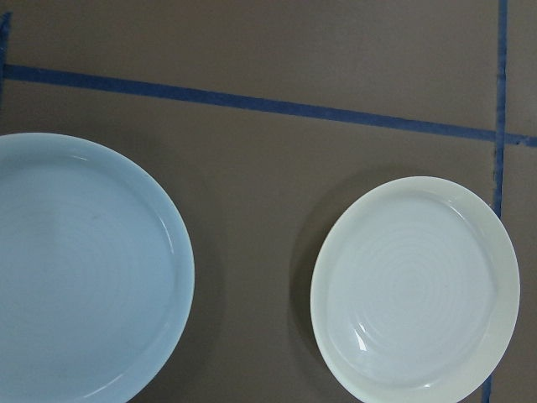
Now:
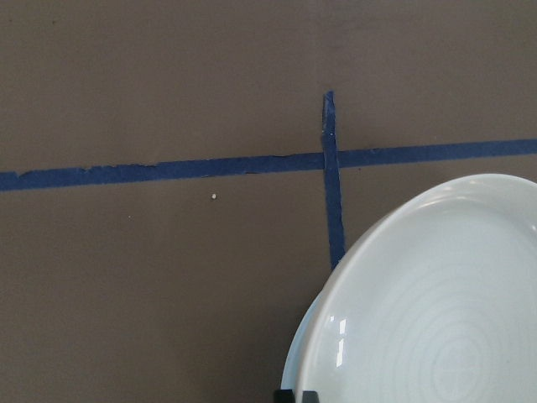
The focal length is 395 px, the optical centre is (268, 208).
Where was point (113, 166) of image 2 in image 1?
out of view
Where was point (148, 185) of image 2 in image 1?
out of view
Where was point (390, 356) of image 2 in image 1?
out of view
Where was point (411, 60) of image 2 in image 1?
out of view
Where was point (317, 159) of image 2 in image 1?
out of view
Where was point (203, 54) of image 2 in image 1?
out of view
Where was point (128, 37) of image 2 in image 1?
out of view
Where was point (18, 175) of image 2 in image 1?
out of view
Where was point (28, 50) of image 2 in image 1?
out of view
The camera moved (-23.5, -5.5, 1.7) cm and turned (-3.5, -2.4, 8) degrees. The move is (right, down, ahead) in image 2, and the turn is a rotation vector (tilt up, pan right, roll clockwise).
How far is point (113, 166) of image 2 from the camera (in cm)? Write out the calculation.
Same point in image 1: out of view, so can't triangulate
Estimated depth ≈ 21.0 cm
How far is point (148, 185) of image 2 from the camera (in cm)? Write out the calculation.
Same point in image 1: out of view, so can't triangulate
Estimated depth ≈ 21.3 cm
